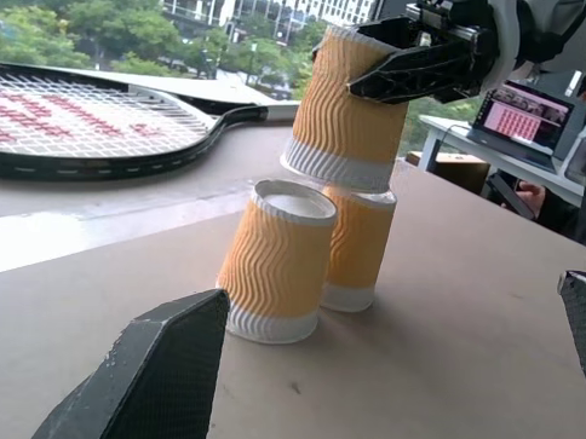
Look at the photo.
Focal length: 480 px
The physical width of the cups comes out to 5.9 centimeters.
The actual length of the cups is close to 10.0 centimeters.
